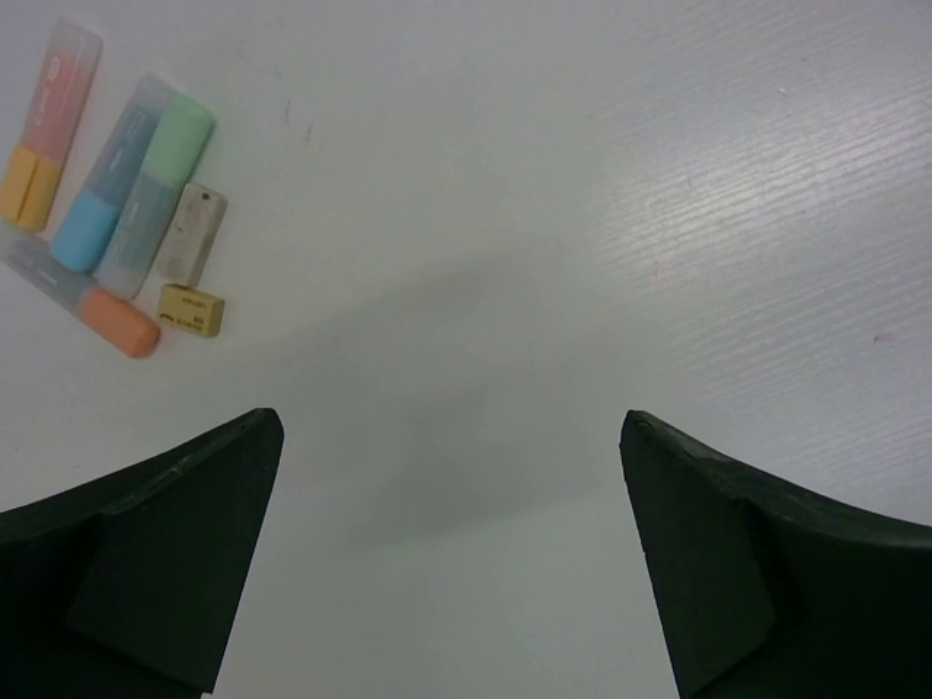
the green highlighter at (185, 124) lateral offset (inches; use signs: + is right): -5.6
tool tip to the orange highlighter at (37, 160) (inches): 12.2
end effector to the green highlighter at (185, 124) axial (inches): 7.7
end effector tip to the blue highlighter at (85, 232) distance (inches): 10.8
